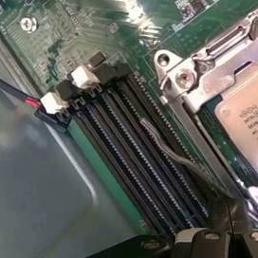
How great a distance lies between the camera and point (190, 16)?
6.10 inches

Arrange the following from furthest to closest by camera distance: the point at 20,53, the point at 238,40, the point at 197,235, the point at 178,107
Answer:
the point at 20,53 > the point at 178,107 > the point at 238,40 > the point at 197,235

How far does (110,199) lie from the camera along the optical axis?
18.9cm

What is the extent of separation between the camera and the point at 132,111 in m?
0.17

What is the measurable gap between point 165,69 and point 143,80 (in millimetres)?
12

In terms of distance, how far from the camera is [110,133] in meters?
0.18

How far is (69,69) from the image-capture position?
185mm

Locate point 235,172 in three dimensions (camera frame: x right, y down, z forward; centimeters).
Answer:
(4.6, 1.9, 15.9)

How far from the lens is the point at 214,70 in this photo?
148 mm

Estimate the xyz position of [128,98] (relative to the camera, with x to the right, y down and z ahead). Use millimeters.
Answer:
(0, -14, 173)

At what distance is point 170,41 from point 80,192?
3.22 inches

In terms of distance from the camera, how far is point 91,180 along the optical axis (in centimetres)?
18.8

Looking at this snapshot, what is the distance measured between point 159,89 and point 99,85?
0.086 feet

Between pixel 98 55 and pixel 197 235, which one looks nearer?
pixel 197 235

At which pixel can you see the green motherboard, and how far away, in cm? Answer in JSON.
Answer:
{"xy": [95, 21], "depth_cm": 17.3}

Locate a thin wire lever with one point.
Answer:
[172,156]

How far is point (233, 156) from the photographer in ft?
0.52

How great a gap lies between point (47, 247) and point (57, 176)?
36 millimetres

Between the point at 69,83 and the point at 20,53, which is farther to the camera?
the point at 20,53
